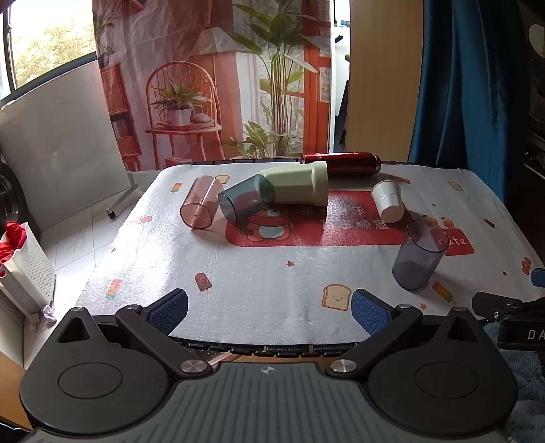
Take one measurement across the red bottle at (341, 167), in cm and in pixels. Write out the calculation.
Physical size ~ 5.9 cm
Opposite edges: (341, 152), (342, 177)
Size in pixels = sqrt((342 - 341)**2 + (177 - 152)**2) = 25 px
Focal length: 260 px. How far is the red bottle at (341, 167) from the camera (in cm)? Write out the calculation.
Depth = focal length * physical size / size in pixels = 260 * 5.9 / 25 = 61.4 cm
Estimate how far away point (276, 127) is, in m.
1.024
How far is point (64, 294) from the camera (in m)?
0.932
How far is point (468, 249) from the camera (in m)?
0.391
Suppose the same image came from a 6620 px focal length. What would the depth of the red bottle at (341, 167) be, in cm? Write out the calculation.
Depth = focal length * physical size / size in pixels = 6620 * 5.9 / 25 = 1562.3 cm
